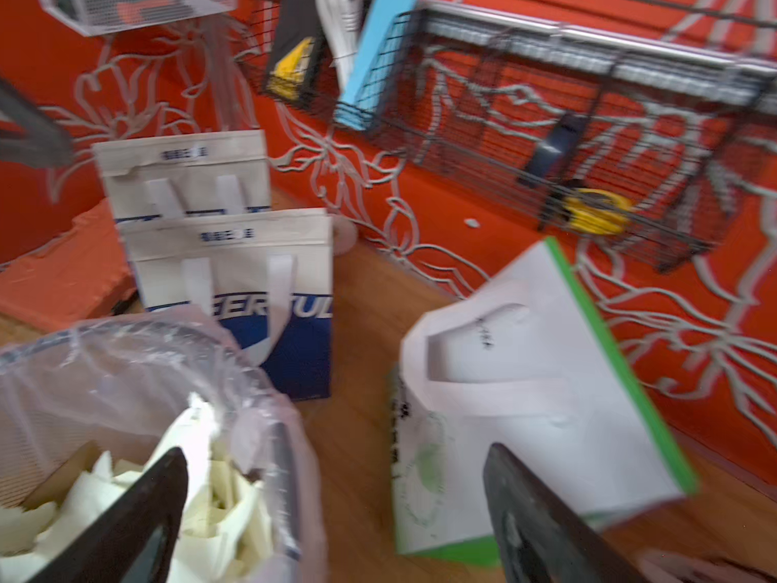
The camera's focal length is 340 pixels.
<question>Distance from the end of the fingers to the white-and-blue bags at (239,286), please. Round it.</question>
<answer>The gap from the gripper tips to the white-and-blue bags at (239,286) is around 30 centimetres.</answer>
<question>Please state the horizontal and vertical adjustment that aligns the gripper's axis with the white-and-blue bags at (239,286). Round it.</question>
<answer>The in-plane displacement from the gripper axis to the white-and-blue bags at (239,286) amounts to 11 centimetres left and 10 centimetres down.</answer>
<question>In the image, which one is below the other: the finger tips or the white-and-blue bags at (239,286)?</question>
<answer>In the image, the finger tips are below the white-and-blue bags at (239,286).</answer>
